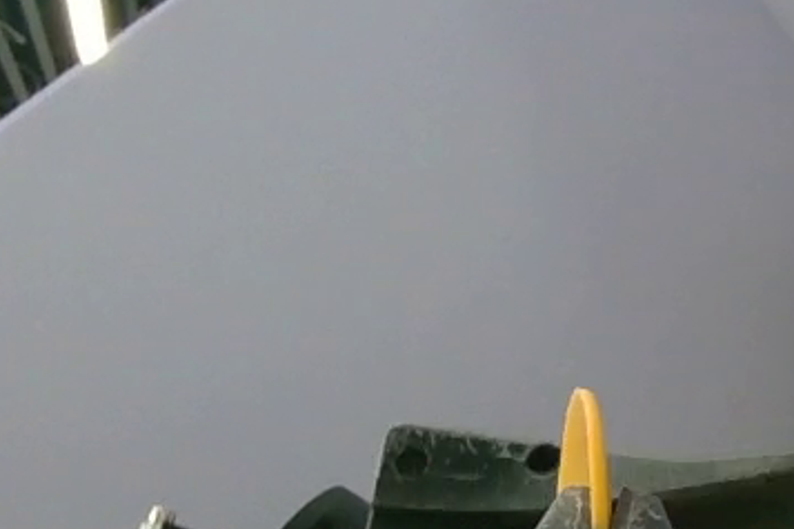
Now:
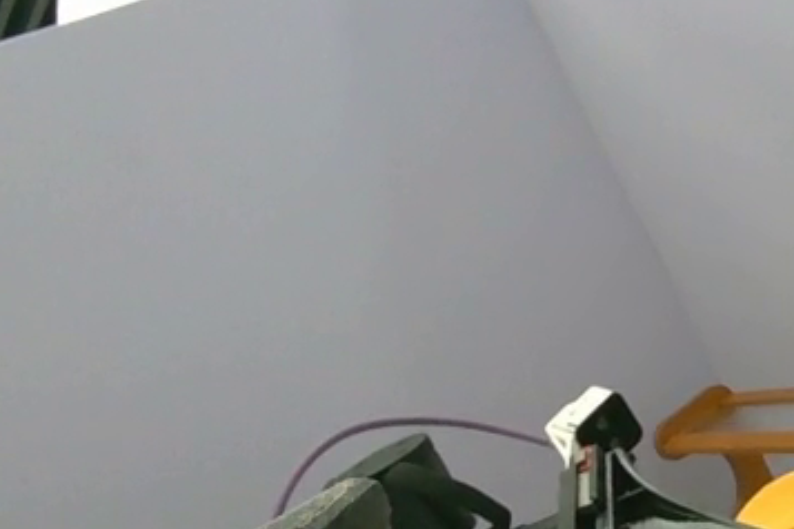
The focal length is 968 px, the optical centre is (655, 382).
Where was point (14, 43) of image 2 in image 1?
[148, 25]
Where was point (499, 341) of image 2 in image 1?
[670, 214]
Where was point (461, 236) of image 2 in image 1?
[612, 112]
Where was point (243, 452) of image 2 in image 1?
[448, 375]
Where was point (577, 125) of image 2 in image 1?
out of view
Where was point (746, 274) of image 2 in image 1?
out of view
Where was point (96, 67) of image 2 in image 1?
[226, 28]
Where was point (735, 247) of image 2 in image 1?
out of view
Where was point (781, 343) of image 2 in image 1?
out of view
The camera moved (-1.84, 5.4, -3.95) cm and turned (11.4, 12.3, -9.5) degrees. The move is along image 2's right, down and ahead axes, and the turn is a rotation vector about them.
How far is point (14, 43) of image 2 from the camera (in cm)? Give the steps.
Match in image 1: (148, 25)
Lens distortion: too large to triangulate
Depth ~ 78.0 cm
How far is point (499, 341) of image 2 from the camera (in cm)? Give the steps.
Match in image 1: (670, 214)
Lens distortion: small
Corrected for the turn = (670, 214) rotated by (-11.4, -12.3, 9.5) degrees = (473, 394)
Disparity in y = 394 - 341 = 53 px
Pixels from centre = 394 - 382 = 12 px
Depth = (focal length * move down - pixels from centre * move ahead) / disparity = (968 * 5.4 - 12 * (-3.95)) / 53 = (5227.2 - (-47.4)) / 53 = 5274.6 / 53 = 99.5 cm
